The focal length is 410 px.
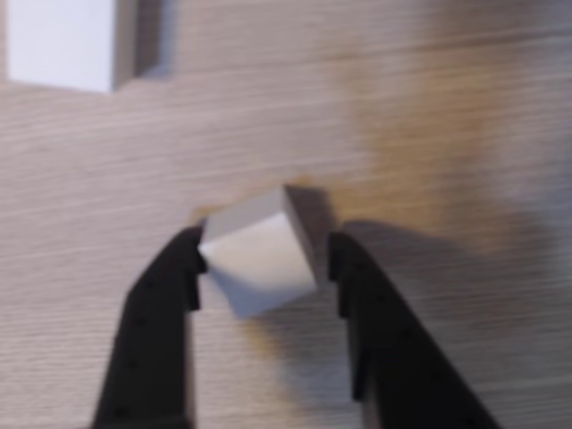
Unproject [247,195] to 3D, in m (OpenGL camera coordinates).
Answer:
(-0.008, 0.002, -0.114)

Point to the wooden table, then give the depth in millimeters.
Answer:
(446, 106), 102 millimeters

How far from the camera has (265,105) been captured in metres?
0.105

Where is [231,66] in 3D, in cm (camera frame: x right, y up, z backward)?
(-1.2, 3.5, -10.1)

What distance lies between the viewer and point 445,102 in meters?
0.102

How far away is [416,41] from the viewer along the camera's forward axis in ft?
0.319

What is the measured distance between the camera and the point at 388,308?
8.5 cm

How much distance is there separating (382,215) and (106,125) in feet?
0.271

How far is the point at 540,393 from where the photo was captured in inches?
5.53

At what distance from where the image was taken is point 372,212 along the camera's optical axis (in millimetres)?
114

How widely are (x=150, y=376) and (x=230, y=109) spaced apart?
0.069m

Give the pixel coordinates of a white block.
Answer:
(258, 258)

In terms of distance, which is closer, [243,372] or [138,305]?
[138,305]

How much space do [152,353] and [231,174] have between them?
0.180 ft

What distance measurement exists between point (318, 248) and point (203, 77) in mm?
58

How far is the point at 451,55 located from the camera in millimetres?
98

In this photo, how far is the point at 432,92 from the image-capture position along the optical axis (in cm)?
10.1
